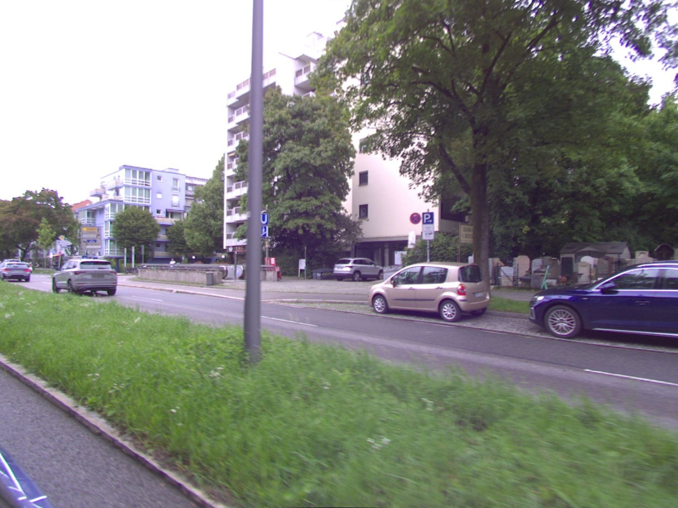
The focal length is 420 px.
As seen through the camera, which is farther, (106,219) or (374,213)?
(106,219)

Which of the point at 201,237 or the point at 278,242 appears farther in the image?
the point at 201,237

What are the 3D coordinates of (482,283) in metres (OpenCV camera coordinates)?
(3.96, 0.81, 11.72)

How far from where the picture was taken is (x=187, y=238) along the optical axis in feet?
185

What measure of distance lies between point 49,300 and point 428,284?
9.69 metres

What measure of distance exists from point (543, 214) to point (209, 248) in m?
43.6

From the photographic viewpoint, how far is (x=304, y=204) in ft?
95.2

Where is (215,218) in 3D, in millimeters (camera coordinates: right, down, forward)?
(-16766, -4665, 57106)

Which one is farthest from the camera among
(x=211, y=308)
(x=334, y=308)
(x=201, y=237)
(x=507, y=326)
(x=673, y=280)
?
(x=201, y=237)

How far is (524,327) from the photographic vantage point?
9987mm

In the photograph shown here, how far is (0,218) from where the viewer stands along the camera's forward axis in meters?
69.9

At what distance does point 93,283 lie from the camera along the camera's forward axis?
1715 cm

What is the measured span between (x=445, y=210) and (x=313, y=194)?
11.4 metres

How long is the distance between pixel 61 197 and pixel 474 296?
76252mm

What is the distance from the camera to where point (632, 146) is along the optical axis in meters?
14.6

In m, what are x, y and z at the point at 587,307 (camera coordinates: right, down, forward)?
(5.29, 1.11, 8.99)

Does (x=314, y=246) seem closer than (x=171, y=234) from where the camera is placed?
Yes

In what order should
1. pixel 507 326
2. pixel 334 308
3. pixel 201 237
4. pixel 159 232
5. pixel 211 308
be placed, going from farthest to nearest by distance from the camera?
pixel 159 232, pixel 201 237, pixel 334 308, pixel 211 308, pixel 507 326

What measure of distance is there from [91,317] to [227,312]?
4.05 metres

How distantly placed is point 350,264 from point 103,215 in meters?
59.5

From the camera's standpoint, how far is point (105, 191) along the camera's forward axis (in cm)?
7552

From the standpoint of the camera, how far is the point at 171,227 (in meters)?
68.5

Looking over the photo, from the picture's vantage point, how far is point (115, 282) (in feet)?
58.2
